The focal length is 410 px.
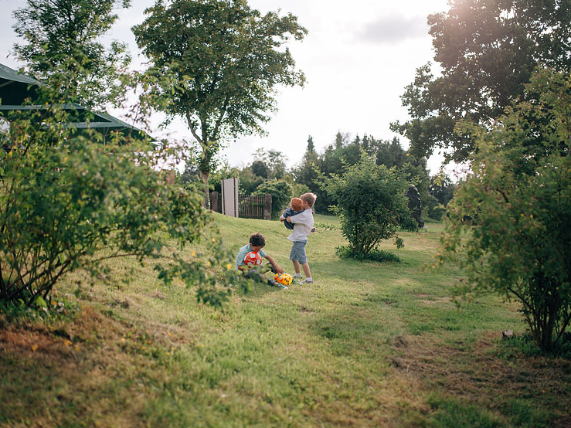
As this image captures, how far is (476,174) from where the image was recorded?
430 centimetres

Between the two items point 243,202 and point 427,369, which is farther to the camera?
point 243,202

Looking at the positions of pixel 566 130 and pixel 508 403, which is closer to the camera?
pixel 508 403

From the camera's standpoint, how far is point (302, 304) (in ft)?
21.3

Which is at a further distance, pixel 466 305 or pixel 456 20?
pixel 456 20

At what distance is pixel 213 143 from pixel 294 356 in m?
2.37

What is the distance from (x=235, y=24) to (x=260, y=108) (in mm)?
4579

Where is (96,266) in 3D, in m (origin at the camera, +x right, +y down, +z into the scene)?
(-1.62, 0.45, 3.60)

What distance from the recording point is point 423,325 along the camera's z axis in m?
5.92

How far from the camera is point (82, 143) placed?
11.1 ft

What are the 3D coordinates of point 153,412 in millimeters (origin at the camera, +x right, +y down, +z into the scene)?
(-933, 1410, 2958)

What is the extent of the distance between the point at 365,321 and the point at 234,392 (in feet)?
9.66

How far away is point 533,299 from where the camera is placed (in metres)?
4.61

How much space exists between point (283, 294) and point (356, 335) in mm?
2022

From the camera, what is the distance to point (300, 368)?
405 centimetres

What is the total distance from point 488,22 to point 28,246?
23.8 meters

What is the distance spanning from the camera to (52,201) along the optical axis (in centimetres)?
338

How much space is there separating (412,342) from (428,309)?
1923 millimetres

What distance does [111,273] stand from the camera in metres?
5.80

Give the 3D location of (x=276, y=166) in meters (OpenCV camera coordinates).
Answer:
(-1.54, -8.11, 70.06)

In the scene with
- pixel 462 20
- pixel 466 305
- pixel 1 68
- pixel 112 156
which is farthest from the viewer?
pixel 462 20

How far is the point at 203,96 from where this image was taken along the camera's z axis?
22246mm

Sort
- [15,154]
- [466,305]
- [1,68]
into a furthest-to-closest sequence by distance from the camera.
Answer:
[1,68]
[466,305]
[15,154]
